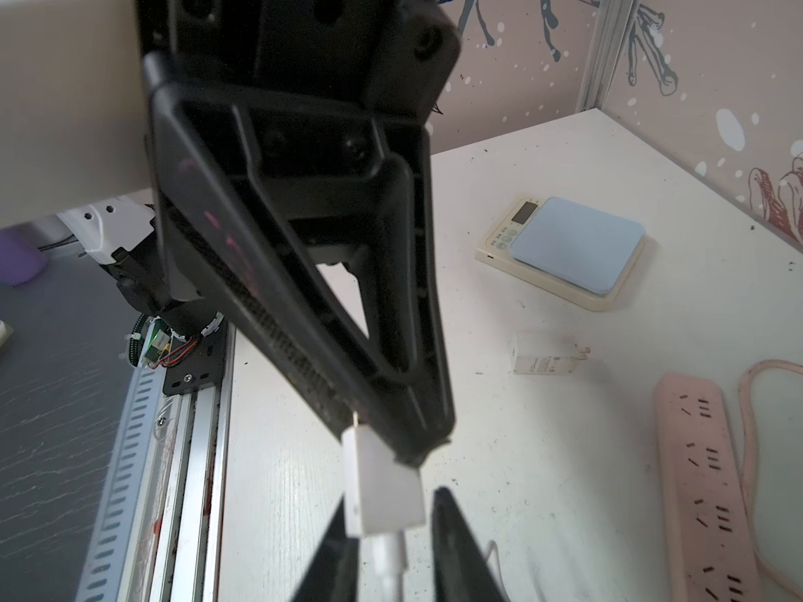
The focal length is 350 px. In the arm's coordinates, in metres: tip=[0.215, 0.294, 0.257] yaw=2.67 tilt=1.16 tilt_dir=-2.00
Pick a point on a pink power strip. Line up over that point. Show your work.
Pink power strip: pixel (709, 543)
Going straight down, the gripper lands at: (395, 504)
Error right in the image ≈ 0.208 m
Error up in the image ≈ 0.019 m (measured parallel to the ground, though from here the point appears below the landing spot)
Image right, in the arm's axes = (cos(yaw), sin(yaw)) = (cos(2.67), sin(2.67)) = (-0.891, 0.454)
Image up, in the arm's axes = (-sin(yaw), cos(yaw)) = (-0.454, -0.891)
Move = error right * image right + error up * image up = 0.208 * (-0.891, 0.454) + 0.019 * (-0.454, -0.891) = (-0.194, 0.078) m
New position = tip + move = (0.215, 0.294) + (-0.194, 0.078) = (0.021, 0.372) m
Distance to move = sqrt((-0.194)^2 + 0.078^2) = 0.209 m
Lined up to begin with (within 0.02 m)? 0.209 >= 0.02, so no
